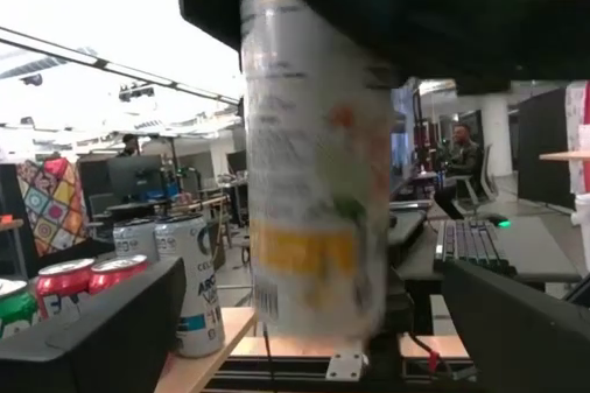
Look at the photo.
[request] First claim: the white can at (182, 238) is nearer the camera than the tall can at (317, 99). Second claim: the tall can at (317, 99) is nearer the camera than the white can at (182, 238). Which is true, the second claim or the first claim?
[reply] the second claim
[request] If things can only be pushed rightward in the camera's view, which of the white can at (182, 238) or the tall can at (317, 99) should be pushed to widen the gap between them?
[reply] the tall can
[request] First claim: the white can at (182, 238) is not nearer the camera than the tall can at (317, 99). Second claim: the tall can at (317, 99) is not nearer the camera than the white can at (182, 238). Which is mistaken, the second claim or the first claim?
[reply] the second claim
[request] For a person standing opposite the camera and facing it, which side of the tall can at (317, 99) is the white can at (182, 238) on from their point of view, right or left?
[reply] right
